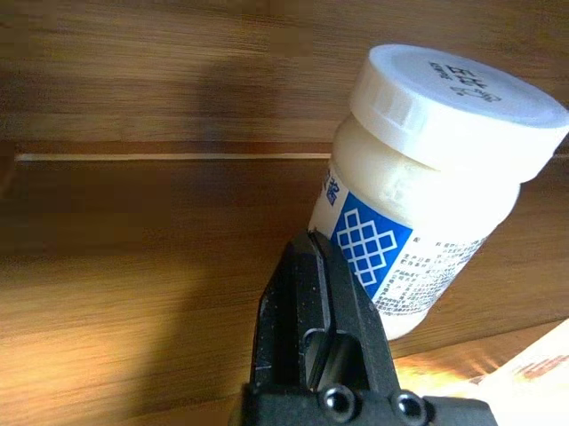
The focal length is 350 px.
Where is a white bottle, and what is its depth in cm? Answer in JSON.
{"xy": [439, 142], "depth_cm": 7.5}
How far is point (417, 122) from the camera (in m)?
0.076
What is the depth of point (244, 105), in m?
0.220
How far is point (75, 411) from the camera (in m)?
0.103
